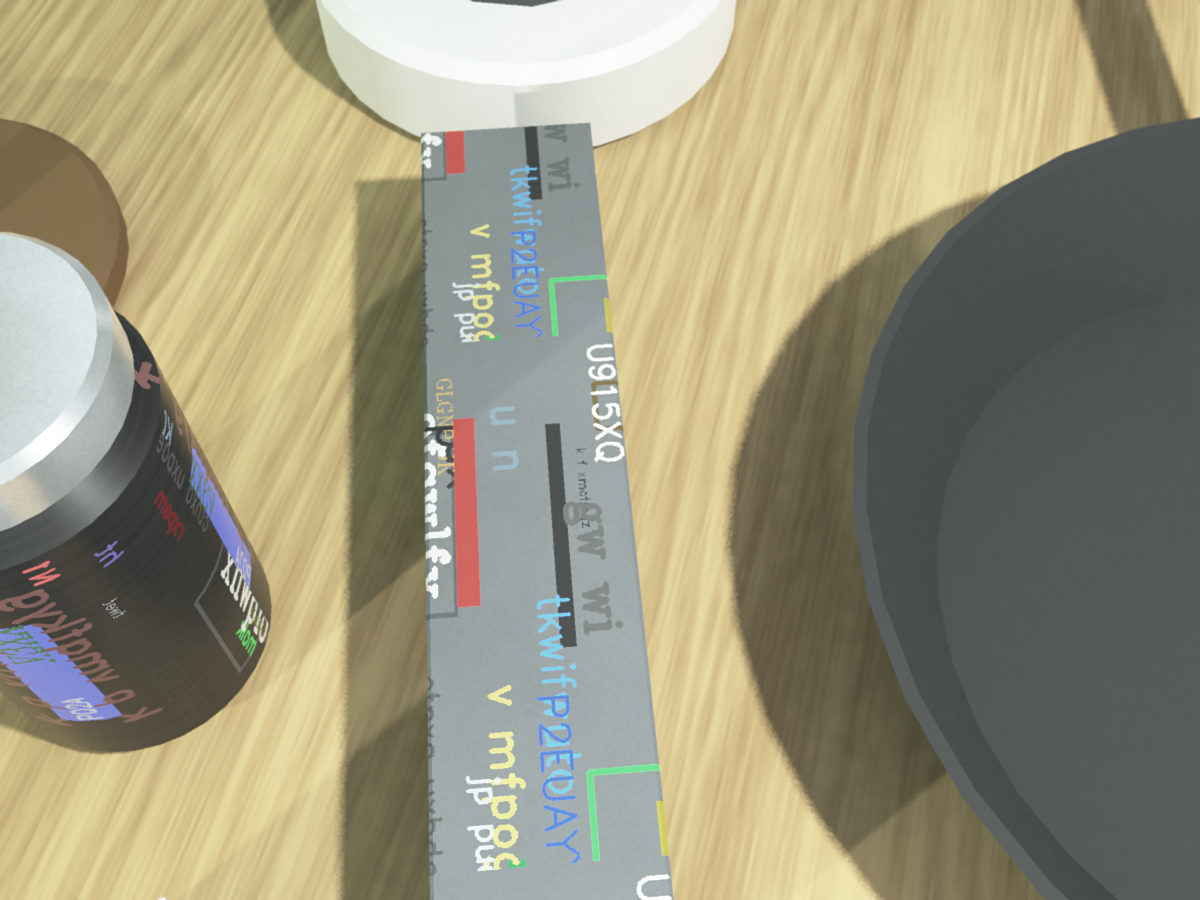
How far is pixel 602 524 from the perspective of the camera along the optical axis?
273 millimetres

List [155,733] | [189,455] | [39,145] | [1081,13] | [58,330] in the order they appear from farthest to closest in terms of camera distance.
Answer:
[1081,13] > [39,145] > [155,733] > [189,455] > [58,330]

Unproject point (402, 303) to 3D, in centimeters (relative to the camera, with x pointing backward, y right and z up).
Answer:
(-35.4, -5.5, 4.1)

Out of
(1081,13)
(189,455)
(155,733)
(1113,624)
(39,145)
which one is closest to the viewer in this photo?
(189,455)

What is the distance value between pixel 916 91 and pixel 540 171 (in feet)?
0.457

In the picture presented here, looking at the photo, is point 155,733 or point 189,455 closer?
point 189,455

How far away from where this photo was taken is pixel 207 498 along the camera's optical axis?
0.252 m

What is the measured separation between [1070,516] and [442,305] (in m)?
0.161

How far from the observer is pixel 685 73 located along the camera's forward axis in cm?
37.9

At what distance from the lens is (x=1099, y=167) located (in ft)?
1.062

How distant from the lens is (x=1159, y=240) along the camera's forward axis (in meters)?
0.339

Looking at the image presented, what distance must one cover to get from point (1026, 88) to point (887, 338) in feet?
0.498

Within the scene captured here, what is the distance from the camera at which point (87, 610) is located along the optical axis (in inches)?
9.01

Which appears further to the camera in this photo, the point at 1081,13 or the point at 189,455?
the point at 1081,13

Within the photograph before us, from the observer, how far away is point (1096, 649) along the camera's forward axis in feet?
0.971

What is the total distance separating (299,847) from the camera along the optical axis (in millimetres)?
277

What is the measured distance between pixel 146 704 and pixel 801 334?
0.190m

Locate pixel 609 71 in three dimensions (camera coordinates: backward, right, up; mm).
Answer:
(-358, 3, 106)

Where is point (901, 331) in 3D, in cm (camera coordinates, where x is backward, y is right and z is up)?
(-29.5, 6.9, 2.7)

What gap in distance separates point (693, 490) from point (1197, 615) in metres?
0.122

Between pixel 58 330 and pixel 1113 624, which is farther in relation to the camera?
pixel 1113 624

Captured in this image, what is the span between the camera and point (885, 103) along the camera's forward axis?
15.51 inches

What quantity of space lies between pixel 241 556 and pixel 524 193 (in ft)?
0.376
